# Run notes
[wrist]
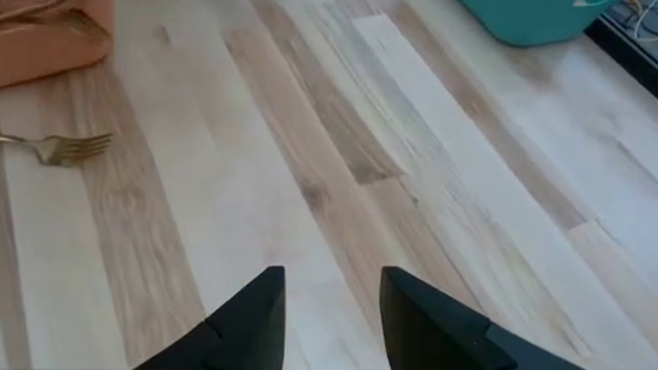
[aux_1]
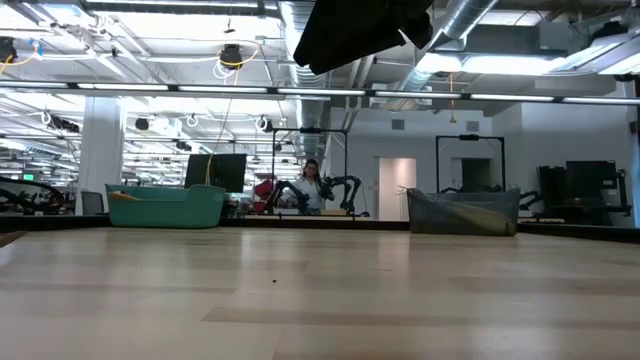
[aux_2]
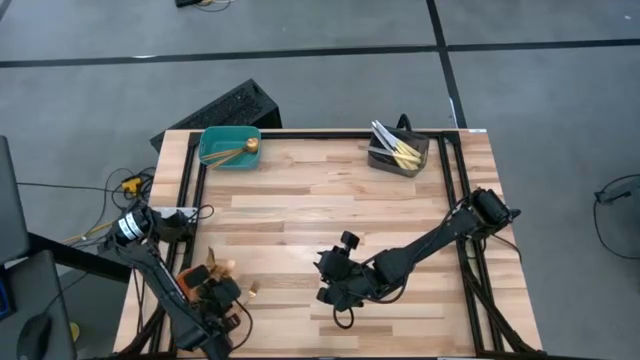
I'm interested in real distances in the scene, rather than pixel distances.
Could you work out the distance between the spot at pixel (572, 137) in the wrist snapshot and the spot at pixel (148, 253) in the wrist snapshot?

about 37.0 cm

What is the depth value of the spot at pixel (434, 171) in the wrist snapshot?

about 35.2 cm

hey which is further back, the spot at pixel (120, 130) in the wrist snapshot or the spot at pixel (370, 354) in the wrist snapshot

the spot at pixel (120, 130) in the wrist snapshot

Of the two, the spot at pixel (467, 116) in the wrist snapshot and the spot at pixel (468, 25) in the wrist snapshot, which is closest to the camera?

the spot at pixel (467, 116) in the wrist snapshot

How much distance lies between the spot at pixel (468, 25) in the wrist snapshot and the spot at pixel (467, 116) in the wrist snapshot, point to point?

about 14.2 cm

